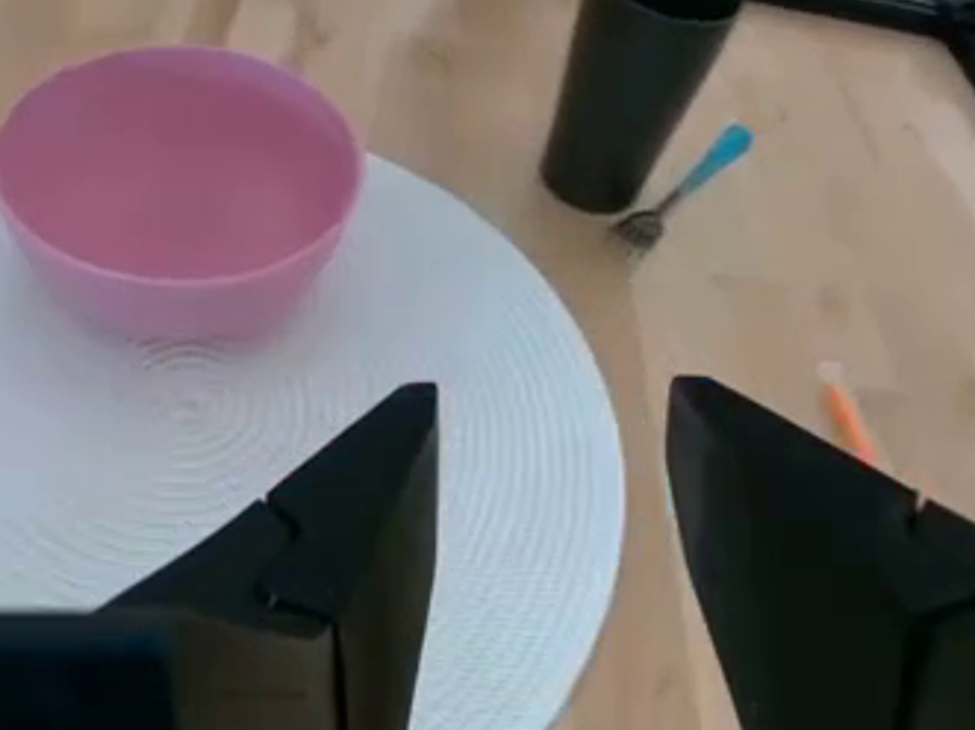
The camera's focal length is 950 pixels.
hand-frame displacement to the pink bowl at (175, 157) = left by 0.145 metres, down by 0.062 metres, forward by 0.345 metres
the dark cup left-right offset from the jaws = right by 0.082 metres
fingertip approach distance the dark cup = 0.358 metres
